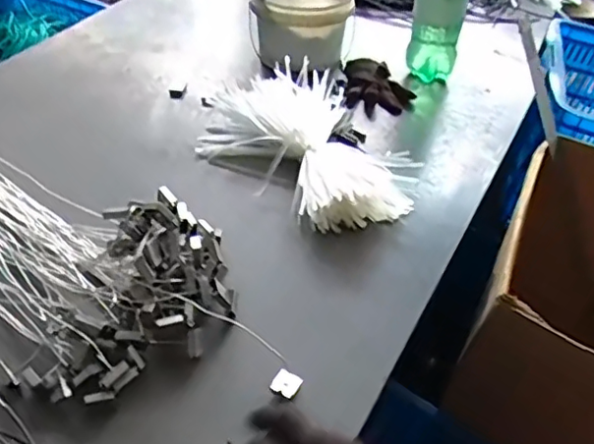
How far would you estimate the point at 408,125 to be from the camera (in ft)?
3.846

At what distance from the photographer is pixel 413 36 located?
4.285 feet

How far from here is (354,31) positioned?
1.368m

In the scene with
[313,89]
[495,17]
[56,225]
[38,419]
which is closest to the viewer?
[38,419]

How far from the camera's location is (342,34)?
53.43 inches

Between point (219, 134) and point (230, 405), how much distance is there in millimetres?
560

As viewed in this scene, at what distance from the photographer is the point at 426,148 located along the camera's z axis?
1.103 meters

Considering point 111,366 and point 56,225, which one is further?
point 56,225

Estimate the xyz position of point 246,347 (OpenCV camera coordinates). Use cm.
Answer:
(-6.4, 15.9, 75.0)

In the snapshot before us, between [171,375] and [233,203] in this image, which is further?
[233,203]

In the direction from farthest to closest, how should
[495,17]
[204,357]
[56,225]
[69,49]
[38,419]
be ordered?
[495,17] > [69,49] > [56,225] > [204,357] > [38,419]

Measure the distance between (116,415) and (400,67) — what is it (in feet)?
3.165

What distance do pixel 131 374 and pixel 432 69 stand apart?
3.068ft

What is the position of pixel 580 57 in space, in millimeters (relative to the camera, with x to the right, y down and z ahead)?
(764, -443, 1594)

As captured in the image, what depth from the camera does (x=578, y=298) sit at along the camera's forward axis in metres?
1.249

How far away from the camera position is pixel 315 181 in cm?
93.5

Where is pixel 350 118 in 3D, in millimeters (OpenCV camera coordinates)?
(106, -206, 1177)

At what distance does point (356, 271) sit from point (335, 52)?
2.193 feet

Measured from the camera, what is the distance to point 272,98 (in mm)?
1081

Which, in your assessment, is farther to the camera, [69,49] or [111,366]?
[69,49]

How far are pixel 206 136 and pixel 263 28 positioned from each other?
0.324 meters

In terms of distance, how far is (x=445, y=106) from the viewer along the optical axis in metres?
1.275

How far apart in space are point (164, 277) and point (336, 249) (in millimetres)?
262
